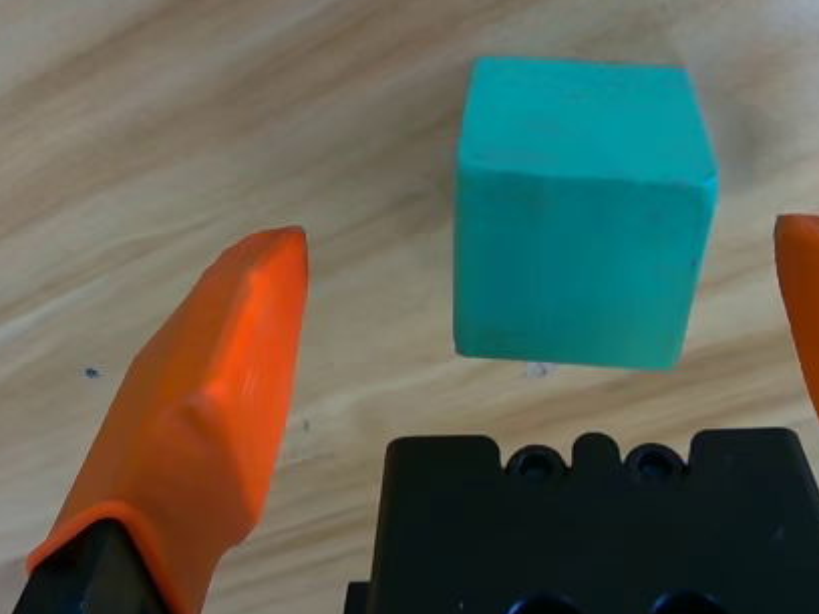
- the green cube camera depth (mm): 121
